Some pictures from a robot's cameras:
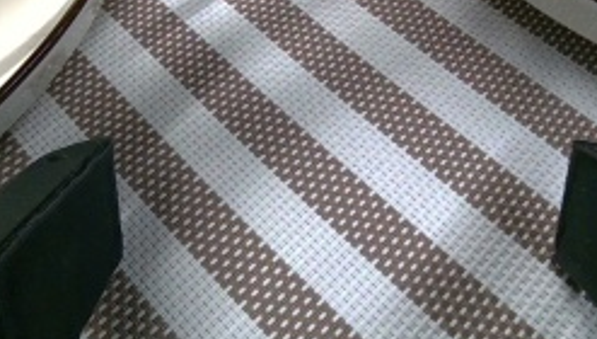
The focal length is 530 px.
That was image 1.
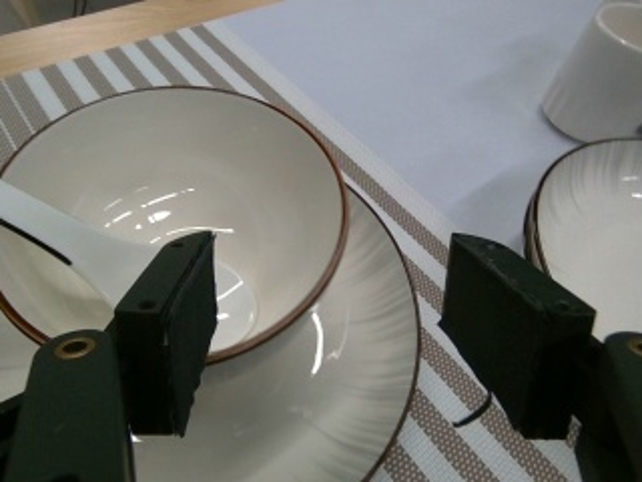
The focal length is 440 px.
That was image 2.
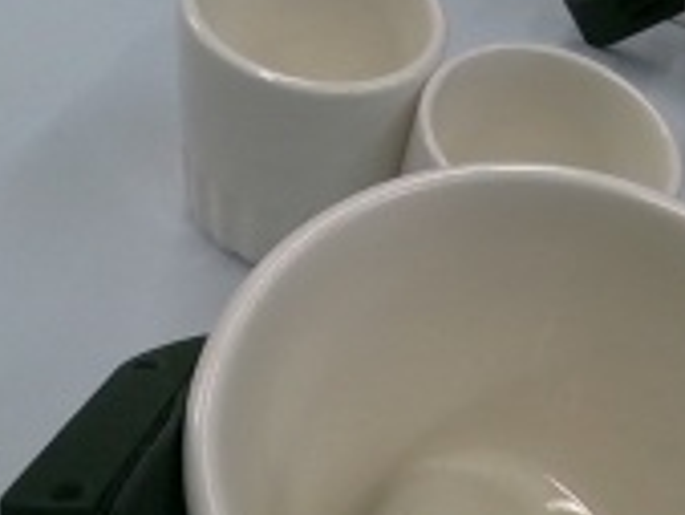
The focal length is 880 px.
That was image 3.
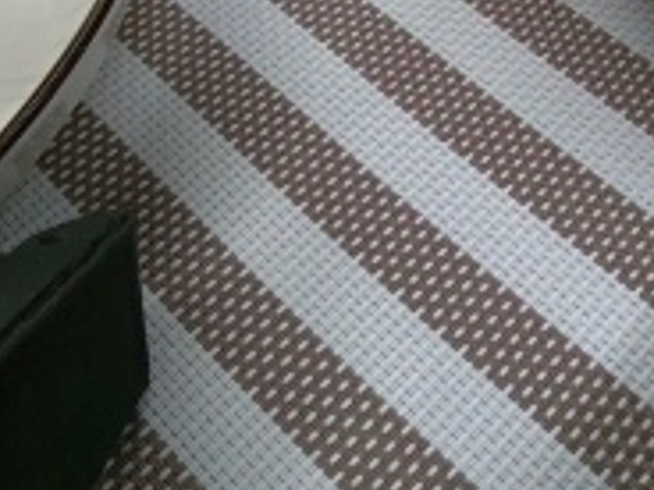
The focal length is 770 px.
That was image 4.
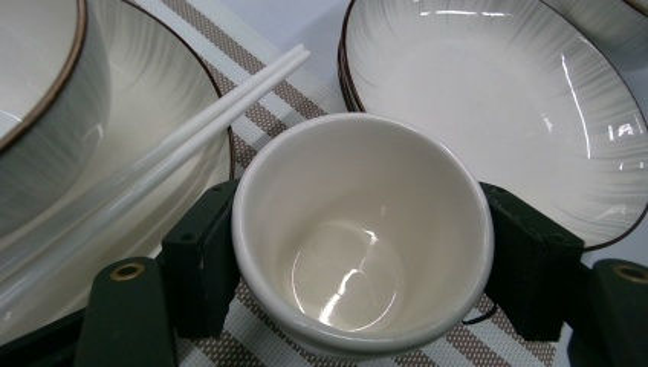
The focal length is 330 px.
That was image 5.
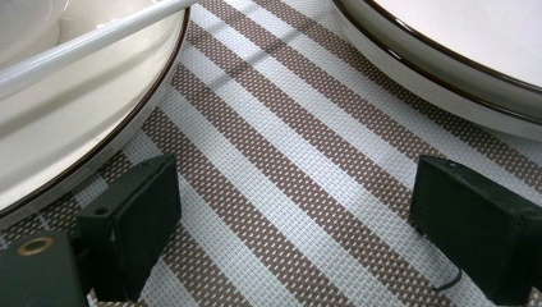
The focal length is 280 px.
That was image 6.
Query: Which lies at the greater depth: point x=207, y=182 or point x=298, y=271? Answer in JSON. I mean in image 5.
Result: {"result": "point x=207, y=182"}
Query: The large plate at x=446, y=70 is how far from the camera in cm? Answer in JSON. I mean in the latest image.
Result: {"result_cm": 8.2}
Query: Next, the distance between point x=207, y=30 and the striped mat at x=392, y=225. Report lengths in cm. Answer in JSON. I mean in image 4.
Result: {"result_cm": 4.6}
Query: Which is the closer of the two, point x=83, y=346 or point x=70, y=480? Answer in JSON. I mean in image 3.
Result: {"result": "point x=70, y=480"}
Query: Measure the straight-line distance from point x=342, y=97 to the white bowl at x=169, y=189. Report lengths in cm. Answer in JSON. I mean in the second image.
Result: {"result_cm": 15.9}
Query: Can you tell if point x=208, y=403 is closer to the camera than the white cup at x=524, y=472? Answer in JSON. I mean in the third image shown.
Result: {"result": true}
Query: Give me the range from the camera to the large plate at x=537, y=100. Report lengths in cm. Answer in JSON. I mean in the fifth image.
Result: {"result_cm": 21.3}
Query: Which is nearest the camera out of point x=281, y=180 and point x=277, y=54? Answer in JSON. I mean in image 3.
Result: {"result": "point x=281, y=180"}
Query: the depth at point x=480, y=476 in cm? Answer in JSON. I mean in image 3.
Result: {"result_cm": 11.9}
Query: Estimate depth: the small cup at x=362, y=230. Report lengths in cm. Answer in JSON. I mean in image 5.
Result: {"result_cm": 12.0}
